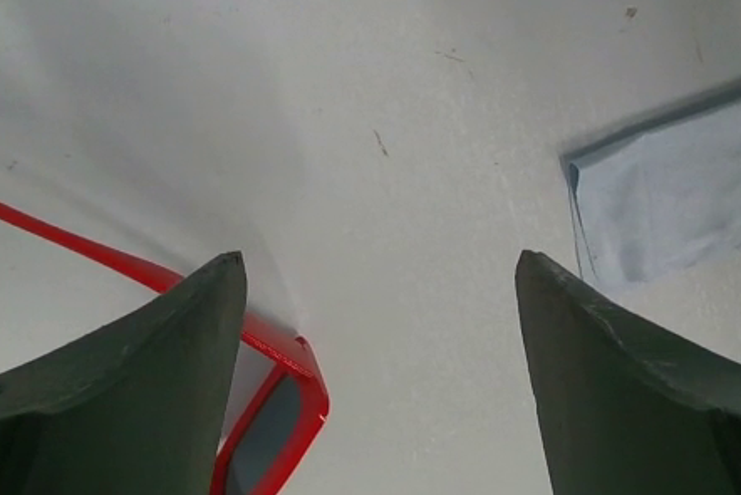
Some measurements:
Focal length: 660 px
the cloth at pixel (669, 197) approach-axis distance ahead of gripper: 8.2 centimetres
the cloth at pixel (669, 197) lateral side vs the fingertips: right
